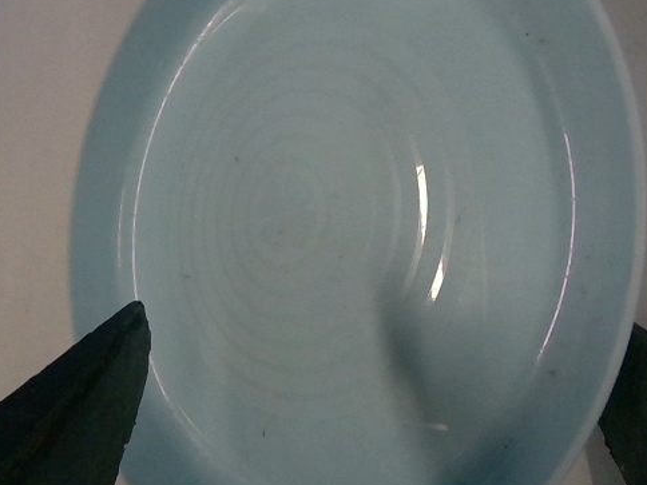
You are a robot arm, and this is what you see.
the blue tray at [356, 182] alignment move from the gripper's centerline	0.0 in to the left; 0.4 in up.
